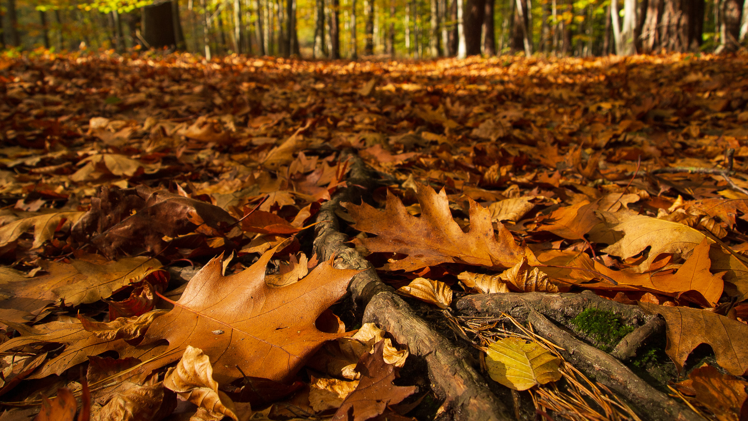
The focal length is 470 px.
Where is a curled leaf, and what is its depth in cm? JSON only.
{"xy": [199, 383], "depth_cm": 30.2}
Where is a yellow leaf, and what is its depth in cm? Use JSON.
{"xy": [521, 363], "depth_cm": 32.8}
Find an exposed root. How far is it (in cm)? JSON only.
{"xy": [404, 320], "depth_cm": 35.2}
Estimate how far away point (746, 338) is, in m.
0.320
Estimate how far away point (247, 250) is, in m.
0.490
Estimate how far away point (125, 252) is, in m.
0.496
